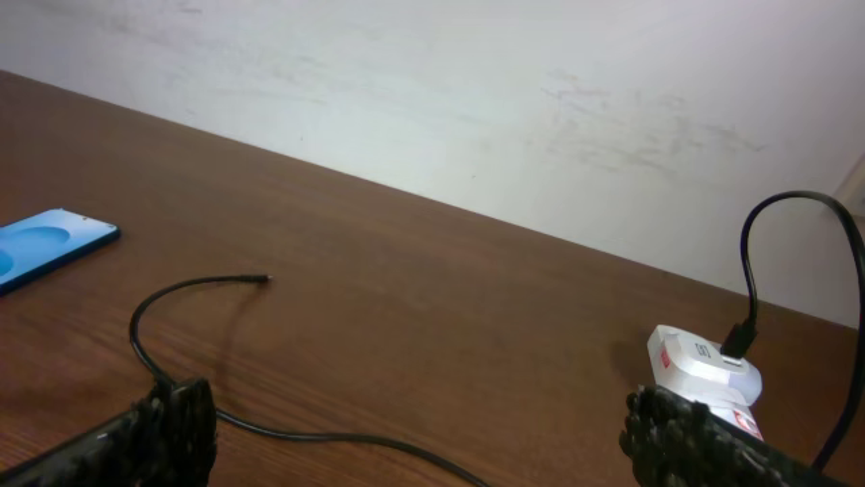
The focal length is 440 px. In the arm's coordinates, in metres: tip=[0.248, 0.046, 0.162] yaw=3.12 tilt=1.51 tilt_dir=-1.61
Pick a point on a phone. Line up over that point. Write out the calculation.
Phone: pixel (49, 238)
Where the gripper would land: below the image
Offset right in the image ≈ -0.304 m
Offset up in the image ≈ 0.264 m
Image right, in the arm's axes = (cos(yaw), sin(yaw)) = (cos(3.12), sin(3.12)) = (-1.000, 0.022)
Image up, in the arm's axes = (-sin(yaw), cos(yaw)) = (-0.022, -1.000)
Move = offset right * image right + offset up * image up = -0.304 * (-1.000, 0.022) + 0.264 * (-0.022, -1.000) = (0.298, -0.271) m
Target = tip + move = (0.248, 0.046) + (0.298, -0.271) = (0.546, -0.225) m
Distance to move = sqrt(0.298^2 + (-0.271)^2) = 0.403 m
Already lined up (within 0.02 m)? 0.403 >= 0.02, so no
